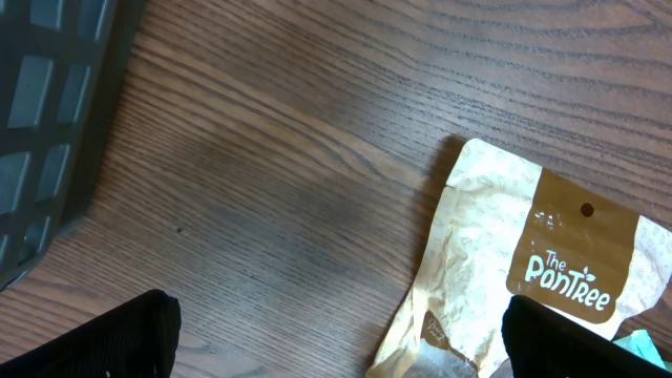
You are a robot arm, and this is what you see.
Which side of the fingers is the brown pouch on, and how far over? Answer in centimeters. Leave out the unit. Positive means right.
10.1
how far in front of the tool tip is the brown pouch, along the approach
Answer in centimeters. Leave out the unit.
7.4
